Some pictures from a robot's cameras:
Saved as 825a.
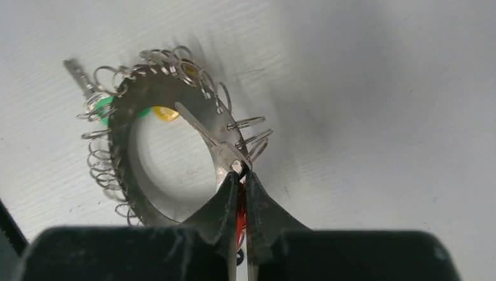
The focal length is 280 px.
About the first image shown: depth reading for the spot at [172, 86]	7.7 in
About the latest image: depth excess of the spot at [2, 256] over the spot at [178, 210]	2.3 in
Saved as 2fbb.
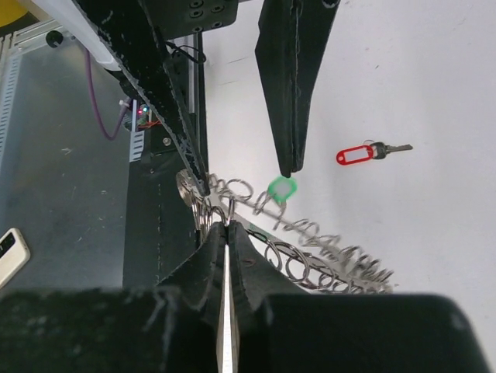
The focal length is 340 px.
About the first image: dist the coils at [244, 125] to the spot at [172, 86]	2.3 in
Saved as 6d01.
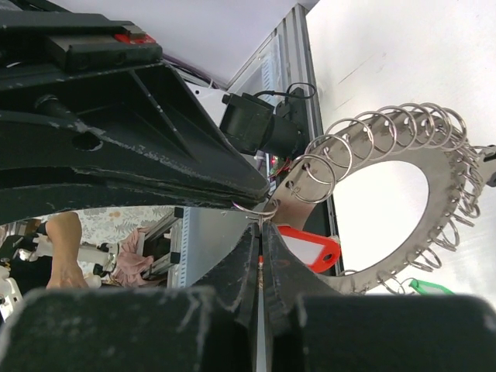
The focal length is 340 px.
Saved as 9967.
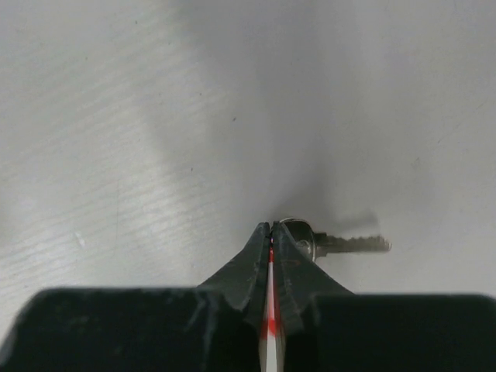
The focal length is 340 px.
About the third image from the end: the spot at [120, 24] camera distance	4.1 in
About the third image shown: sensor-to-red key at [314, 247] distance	6.9 in
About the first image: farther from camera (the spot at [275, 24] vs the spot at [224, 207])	The spot at [275, 24]
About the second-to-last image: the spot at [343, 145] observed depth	5.9 in
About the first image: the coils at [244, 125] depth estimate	8.1 in
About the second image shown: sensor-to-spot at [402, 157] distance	17.6 in
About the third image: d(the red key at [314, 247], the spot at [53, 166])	4.9 in
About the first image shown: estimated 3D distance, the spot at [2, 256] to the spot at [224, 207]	13.4 in
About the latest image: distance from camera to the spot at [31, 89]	5.5 in
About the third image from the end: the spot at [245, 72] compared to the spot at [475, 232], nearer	The spot at [475, 232]
